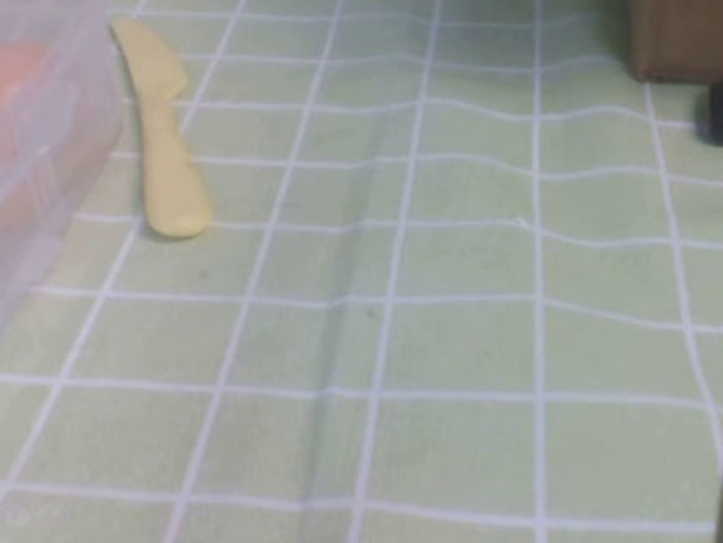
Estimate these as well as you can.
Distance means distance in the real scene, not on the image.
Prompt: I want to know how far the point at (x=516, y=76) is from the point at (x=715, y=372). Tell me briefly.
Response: Around 180 millimetres, point to point.

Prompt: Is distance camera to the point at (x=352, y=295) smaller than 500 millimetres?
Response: yep

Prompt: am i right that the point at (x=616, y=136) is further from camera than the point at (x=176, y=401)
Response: yep

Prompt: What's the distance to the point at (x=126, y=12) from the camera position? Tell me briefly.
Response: Looks like 491 millimetres.

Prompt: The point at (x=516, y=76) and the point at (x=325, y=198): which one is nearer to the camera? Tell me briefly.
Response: That would be the point at (x=325, y=198).

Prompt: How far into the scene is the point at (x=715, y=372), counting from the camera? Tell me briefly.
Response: Looks like 295 millimetres.

